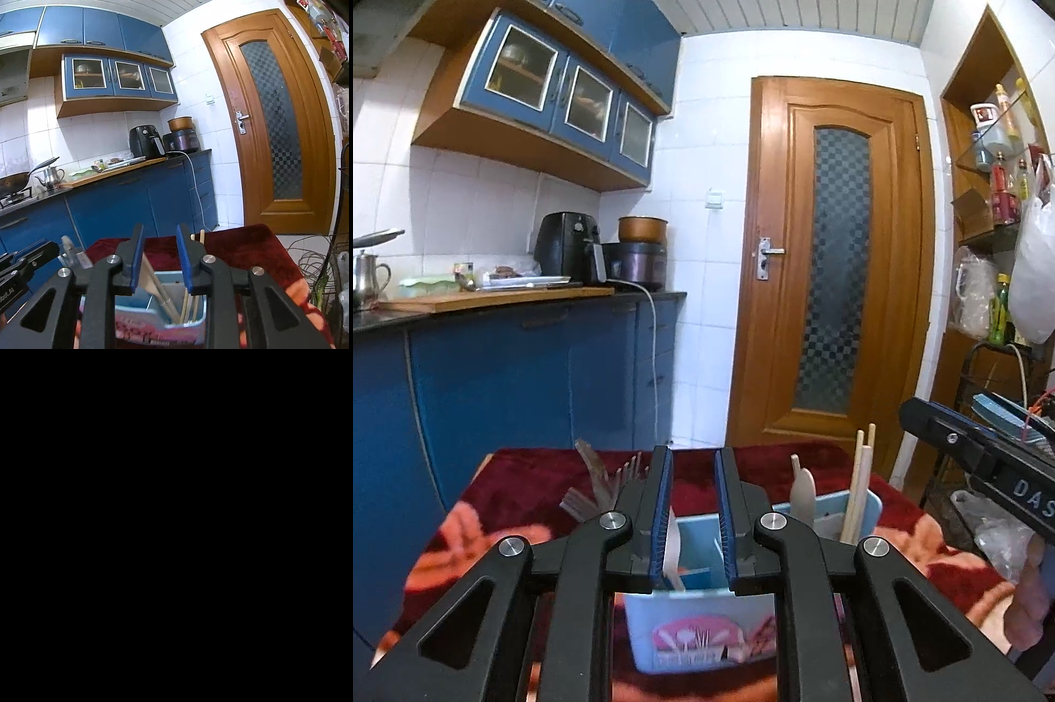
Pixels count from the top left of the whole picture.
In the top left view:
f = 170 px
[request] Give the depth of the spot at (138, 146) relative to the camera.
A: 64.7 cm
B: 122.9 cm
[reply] B
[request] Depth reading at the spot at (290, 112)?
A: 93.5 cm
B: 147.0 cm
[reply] A
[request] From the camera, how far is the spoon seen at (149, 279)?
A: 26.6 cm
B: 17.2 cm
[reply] B
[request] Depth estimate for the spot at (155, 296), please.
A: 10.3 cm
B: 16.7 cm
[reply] B
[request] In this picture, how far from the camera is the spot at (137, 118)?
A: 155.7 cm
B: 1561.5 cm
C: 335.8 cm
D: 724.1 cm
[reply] A
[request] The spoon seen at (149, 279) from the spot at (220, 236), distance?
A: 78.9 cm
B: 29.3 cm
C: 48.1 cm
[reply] B
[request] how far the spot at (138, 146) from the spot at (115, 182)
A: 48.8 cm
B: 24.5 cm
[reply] A
